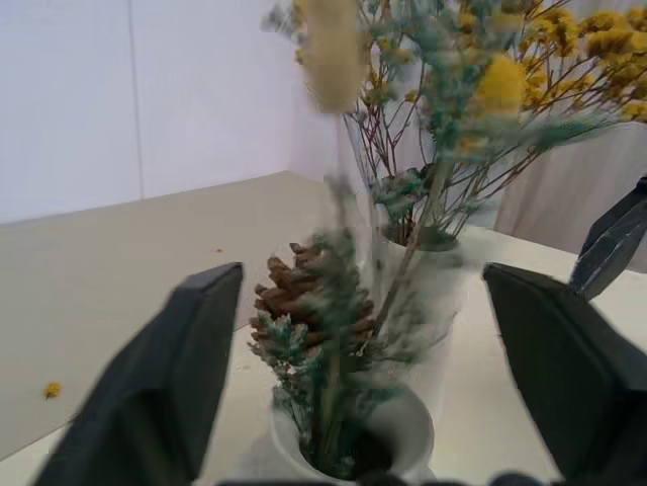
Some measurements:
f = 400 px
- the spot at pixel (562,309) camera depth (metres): 0.074
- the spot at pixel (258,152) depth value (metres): 0.868
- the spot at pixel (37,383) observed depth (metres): 0.286
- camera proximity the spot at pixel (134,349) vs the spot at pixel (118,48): spot at pixel (134,349)
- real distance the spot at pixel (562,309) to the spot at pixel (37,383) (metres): 0.342
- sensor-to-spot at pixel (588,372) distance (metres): 0.066
